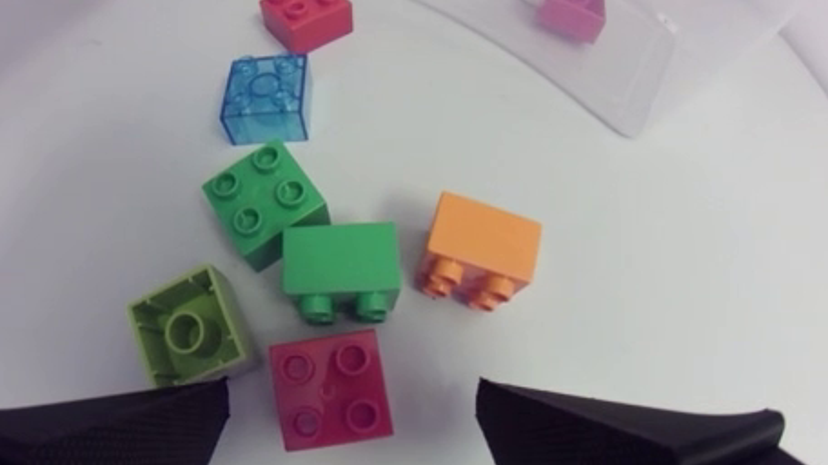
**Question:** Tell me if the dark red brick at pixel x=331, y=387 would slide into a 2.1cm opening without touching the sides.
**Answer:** No.

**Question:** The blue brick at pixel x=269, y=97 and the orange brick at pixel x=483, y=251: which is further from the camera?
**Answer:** blue brick

